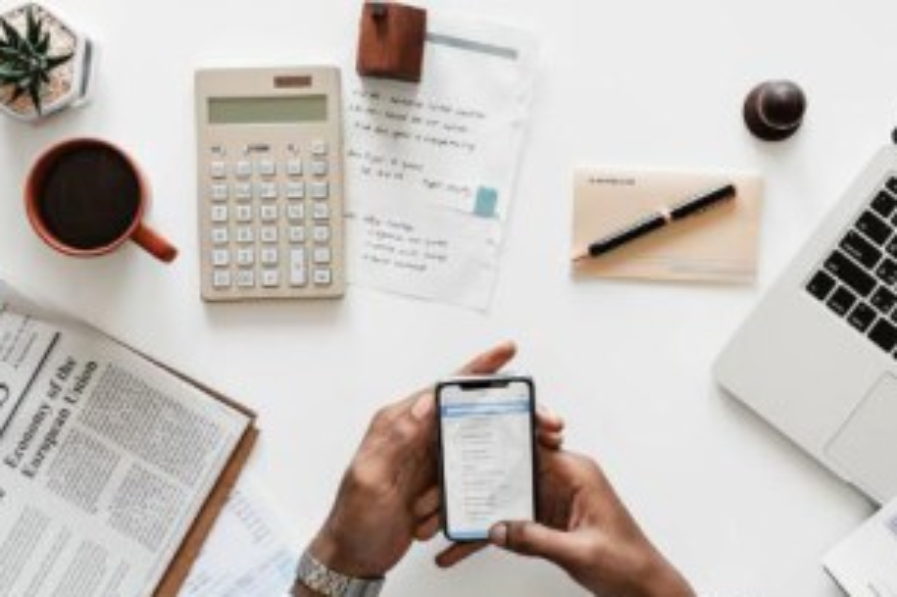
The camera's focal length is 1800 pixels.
How long would a straight line from the calculator @ 269,183 to the smartphone @ 486,454 be in metres? A rough figure will do.
About 0.3 m.
How far apart, point to point, are the red coffee mug @ 116,242 and the spot at 698,295 in metres? A rough figure will do.
About 0.4 m.
2 m — is the calculator @ 269,183 closer than that to the camera?
Yep.
I'd like the distance from the camera to the spot at 566,483. Answer in metres. A rough figure will do.
About 1.4 m.
Guess how far the spot at 189,498 is from the lens. Answer in metres. A rough figure will do.
About 1.4 m.
Compute the depth of the red coffee mug @ 116,242 in camera coordinates. Answer in metres. A rough figure will do.
About 1.3 m.
Estimate the real-world distance between the spot at 189,498 and the spot at 566,483. Answer in metres. A rough figure will do.
About 0.3 m.
Estimate the distance from the camera to the smartphone @ 486,454. Answer in metres. A rough figure will do.
About 1.3 m.
